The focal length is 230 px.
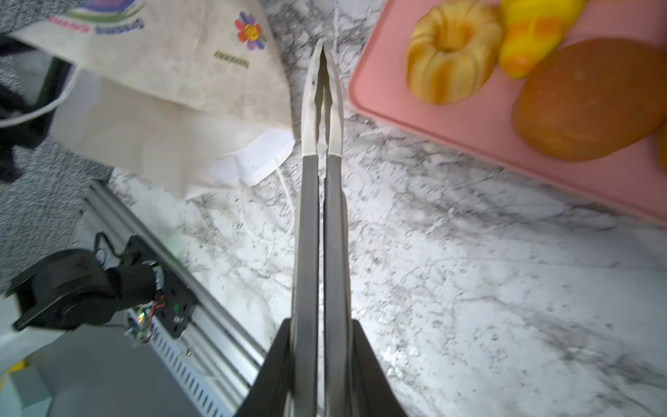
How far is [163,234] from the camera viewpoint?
16.43 inches

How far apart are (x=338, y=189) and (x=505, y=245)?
217 mm

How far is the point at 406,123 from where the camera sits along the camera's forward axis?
274 mm

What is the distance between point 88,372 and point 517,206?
74.3cm

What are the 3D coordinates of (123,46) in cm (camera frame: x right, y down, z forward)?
(-16.8, -12.2, 19.7)

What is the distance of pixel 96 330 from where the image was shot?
0.456m

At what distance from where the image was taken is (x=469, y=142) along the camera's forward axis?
0.811 feet

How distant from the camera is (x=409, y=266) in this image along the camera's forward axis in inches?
10.11

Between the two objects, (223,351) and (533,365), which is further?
(223,351)

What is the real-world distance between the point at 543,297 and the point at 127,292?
20.01 inches

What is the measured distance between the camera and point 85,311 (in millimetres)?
290

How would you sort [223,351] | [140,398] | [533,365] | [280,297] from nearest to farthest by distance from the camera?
[533,365]
[280,297]
[223,351]
[140,398]

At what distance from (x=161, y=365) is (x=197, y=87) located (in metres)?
0.408

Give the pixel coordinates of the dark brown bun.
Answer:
(591, 98)

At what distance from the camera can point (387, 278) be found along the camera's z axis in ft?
0.866

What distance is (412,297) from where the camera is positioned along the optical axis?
252mm

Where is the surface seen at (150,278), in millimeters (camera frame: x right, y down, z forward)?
(-279, 118, 376)
